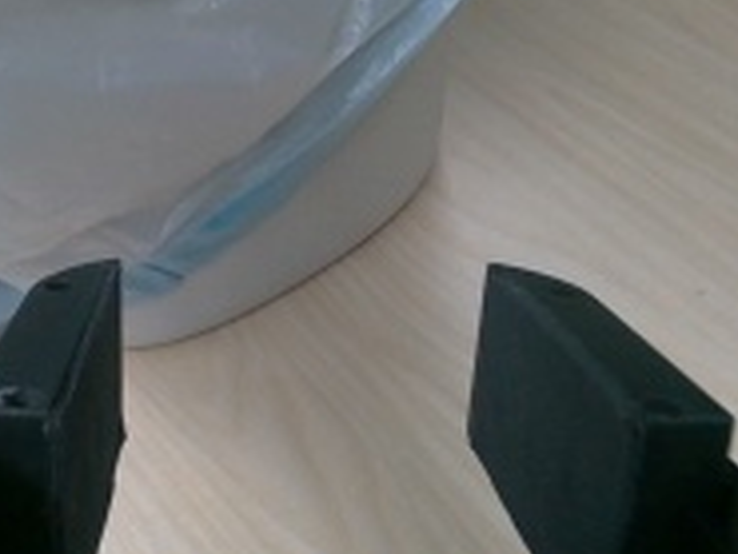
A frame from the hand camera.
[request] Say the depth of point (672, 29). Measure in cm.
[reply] approximately 38.7cm
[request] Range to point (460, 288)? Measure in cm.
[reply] approximately 32.5cm
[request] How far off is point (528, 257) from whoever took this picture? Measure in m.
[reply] approximately 0.331m
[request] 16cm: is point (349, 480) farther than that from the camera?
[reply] yes
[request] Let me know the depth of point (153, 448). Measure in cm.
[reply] approximately 29.5cm
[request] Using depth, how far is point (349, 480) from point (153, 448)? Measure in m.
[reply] approximately 0.068m
